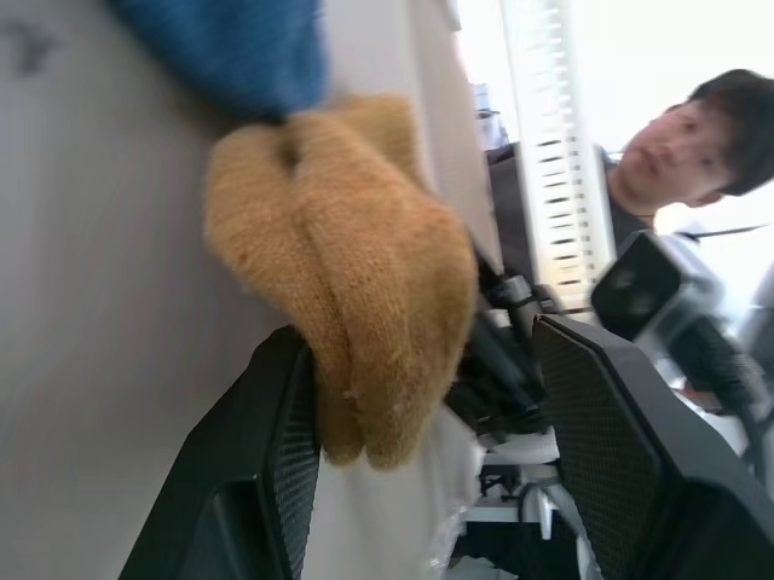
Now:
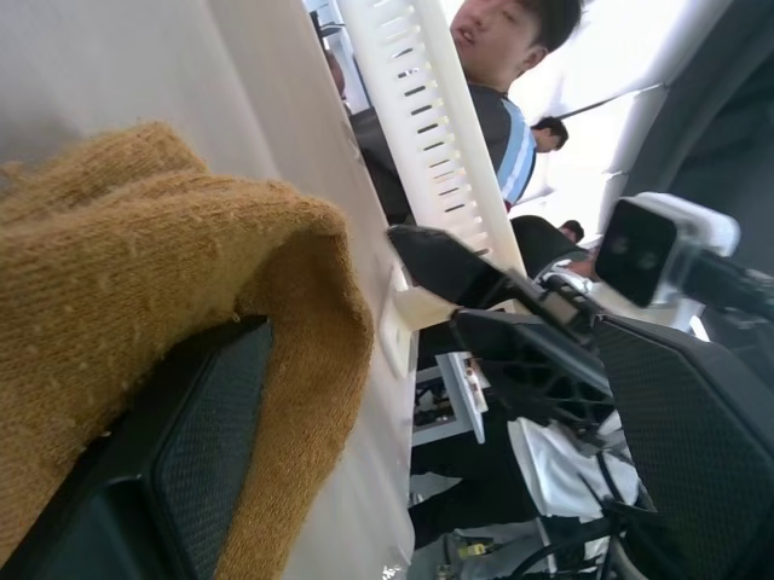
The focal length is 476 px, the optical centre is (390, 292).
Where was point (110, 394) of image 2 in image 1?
on the gripper
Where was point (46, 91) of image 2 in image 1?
[364, 88]
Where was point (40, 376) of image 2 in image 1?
on the gripper
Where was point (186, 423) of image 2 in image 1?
on the gripper
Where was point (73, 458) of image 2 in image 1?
on the gripper
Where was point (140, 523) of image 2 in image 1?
on the gripper
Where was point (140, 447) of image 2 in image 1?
on the gripper
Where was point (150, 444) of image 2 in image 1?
on the gripper
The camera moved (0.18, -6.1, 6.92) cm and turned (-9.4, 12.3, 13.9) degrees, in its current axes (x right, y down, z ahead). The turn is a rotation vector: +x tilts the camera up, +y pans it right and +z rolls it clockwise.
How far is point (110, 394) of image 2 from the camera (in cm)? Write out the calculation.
Same point in image 1: it moves with the camera, so can't triangulate
Depth by eye: about 6.5 cm
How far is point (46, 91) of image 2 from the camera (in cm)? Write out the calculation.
Same point in image 1: (364, 88)
Lens distortion: too large to triangulate
Depth by eye: about 10.2 cm
